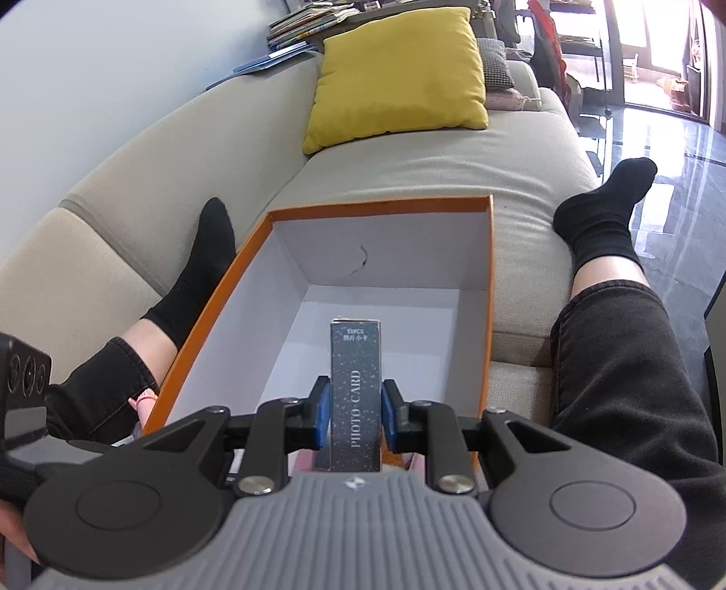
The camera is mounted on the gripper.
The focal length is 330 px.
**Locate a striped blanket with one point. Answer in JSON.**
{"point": null}

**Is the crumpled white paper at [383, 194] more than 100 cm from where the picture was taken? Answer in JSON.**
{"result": null}

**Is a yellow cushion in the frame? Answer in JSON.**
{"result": true}

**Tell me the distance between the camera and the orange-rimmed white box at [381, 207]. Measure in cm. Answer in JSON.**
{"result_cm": 29.3}

